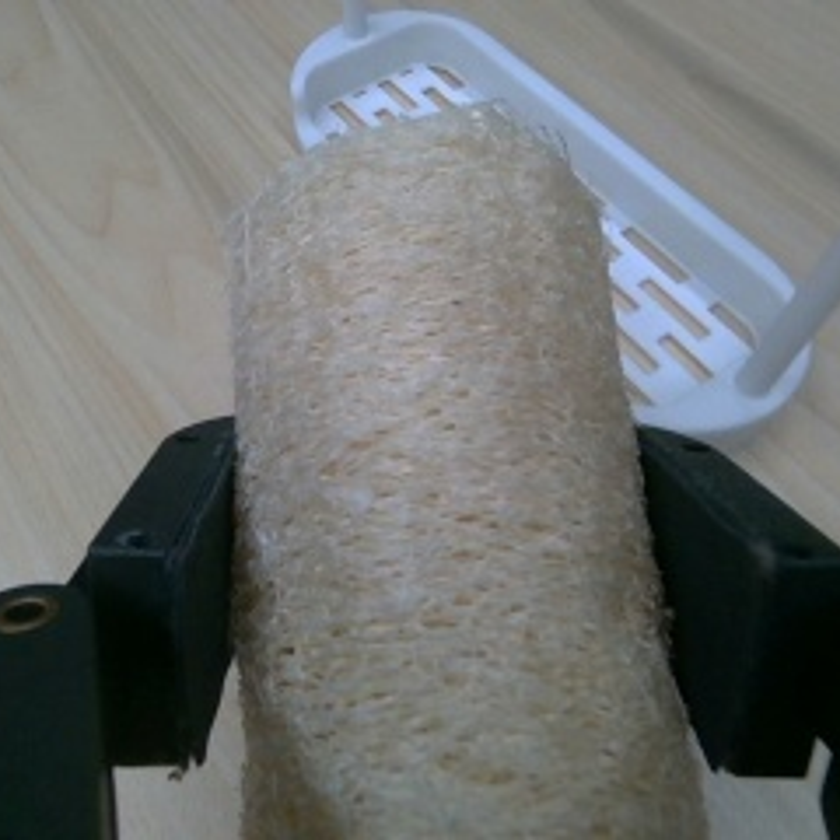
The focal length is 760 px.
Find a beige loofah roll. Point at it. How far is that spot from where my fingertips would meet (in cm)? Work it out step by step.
Where the fingertips would meet: at (416, 464), depth ≈ 11.2 cm
Beige loofah roll: at (439, 491), depth ≈ 7.1 cm
Ahead = object depth - fingertip depth = 7.1 - 11.2 = -4.1 cm
Right of the fingertips ≈ -0.1 cm
Down from the fingertips ≈ 0.0 cm
Total distance = sqrt(ahead^2 + right^2 + down^2) = sqrt((-4.1)^2 + (-0.1)^2 + 0.0^2) = 4.1 cm
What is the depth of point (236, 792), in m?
0.14
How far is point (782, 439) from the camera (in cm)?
17.7
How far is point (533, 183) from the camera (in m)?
0.09
